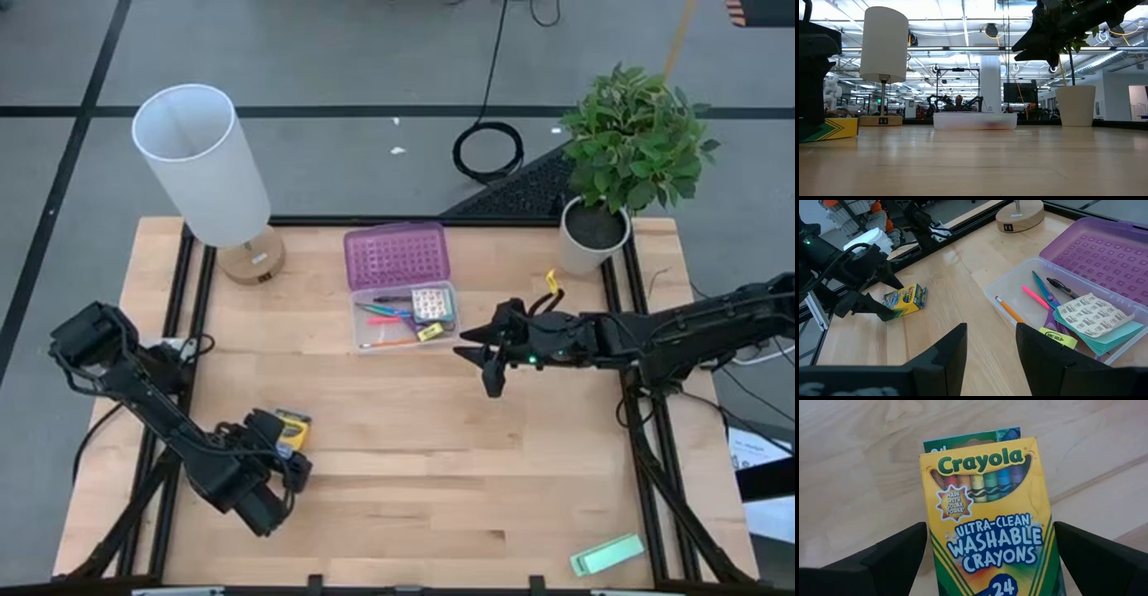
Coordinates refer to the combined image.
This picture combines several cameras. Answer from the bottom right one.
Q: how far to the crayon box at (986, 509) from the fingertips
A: 1.8 cm.
